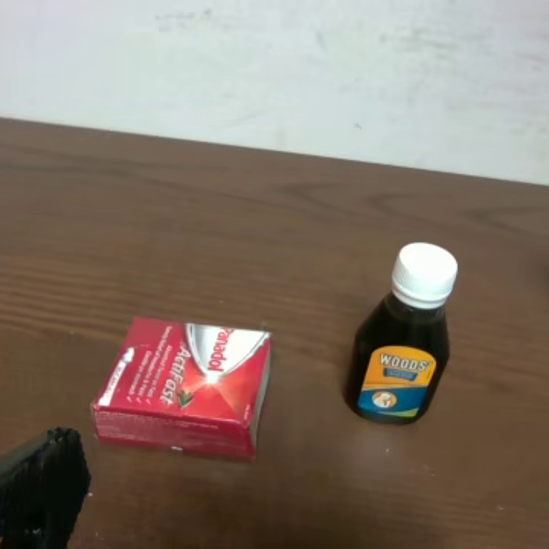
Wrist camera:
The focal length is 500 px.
The lateral shift required before the jaws line up with the red box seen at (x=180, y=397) is 6.7 cm to the left.
The lateral shift required before the jaws line up with the bottle is 5.0 cm to the right.
The gripper's remaining advance to be level with the bottle is 14.8 cm.
Depth-wise, along the approach, the red box lies in front of the fingers by 13.5 cm.
